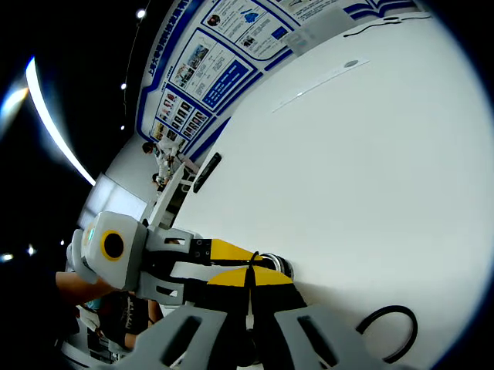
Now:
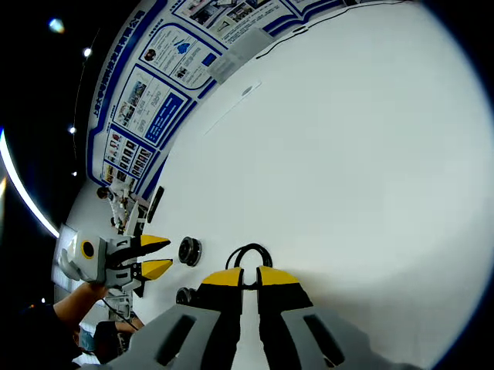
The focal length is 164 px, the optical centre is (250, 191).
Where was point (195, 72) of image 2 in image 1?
[264, 43]
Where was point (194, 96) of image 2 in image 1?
[261, 67]
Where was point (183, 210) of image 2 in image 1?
[254, 194]
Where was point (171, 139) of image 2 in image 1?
[231, 107]
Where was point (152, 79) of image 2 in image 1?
[215, 44]
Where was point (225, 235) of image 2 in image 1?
[351, 272]
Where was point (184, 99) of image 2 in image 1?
[249, 69]
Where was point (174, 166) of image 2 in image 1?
[239, 133]
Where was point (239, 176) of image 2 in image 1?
[379, 175]
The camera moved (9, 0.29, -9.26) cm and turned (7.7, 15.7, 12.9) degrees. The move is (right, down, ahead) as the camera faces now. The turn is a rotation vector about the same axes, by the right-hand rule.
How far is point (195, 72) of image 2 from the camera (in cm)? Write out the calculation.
Match in image 1: (264, 43)
Lens distortion: too large to triangulate
Depth by eye ≈ 159.4 cm
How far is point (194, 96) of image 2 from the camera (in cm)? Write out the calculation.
Match in image 1: (261, 67)
Lens distortion: too large to triangulate
Depth by eye ≈ 187.5 cm
